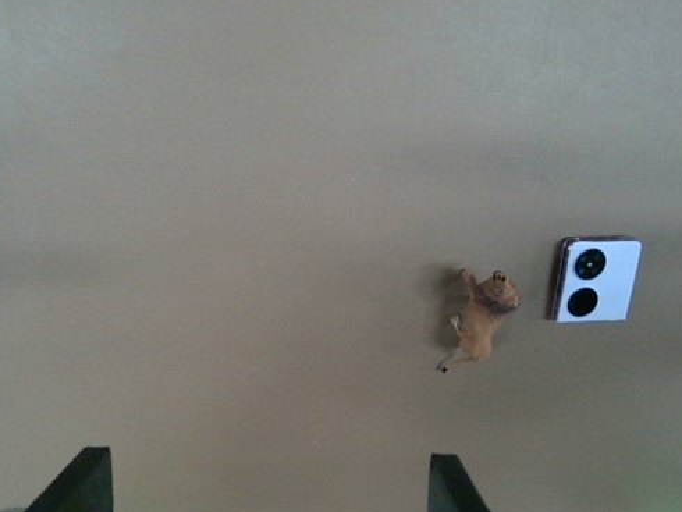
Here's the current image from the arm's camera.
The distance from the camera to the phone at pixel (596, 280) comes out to 20.2 inches.
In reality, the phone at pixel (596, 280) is 3.1 inches wide.
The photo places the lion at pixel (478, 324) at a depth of 19.1 inches.
